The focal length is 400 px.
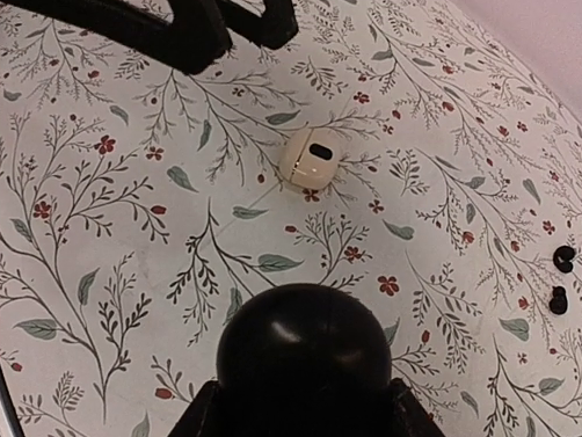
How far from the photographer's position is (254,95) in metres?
0.359

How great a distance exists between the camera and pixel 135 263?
26.1cm

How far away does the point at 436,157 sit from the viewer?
0.360 m

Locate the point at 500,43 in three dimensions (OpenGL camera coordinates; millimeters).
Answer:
(328, 270, -516)

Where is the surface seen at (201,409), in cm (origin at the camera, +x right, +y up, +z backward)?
(-2.0, -4.3, -8.0)

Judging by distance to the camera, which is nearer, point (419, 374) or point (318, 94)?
point (419, 374)

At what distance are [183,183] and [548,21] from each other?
560 mm

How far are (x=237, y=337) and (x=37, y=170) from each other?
29.2 cm

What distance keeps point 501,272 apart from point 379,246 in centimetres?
11.6

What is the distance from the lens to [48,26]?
1.226 feet

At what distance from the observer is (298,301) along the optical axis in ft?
0.264

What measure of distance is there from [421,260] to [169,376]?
20.4 centimetres

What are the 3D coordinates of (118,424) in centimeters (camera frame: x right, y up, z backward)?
(-10.6, -12.9, -20.7)

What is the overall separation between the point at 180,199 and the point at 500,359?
27.8 centimetres

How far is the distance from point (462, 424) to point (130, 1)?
1.824ft

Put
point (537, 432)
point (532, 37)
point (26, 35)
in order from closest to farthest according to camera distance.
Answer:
point (537, 432) → point (26, 35) → point (532, 37)

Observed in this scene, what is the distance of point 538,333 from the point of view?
0.282 meters

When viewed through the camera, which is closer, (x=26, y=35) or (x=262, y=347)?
(x=262, y=347)

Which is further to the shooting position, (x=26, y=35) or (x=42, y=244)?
(x=26, y=35)

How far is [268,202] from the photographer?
0.997 feet

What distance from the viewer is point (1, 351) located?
21.0 cm

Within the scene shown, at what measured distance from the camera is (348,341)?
75 mm

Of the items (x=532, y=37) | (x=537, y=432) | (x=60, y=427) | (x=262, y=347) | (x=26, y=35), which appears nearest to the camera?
(x=262, y=347)
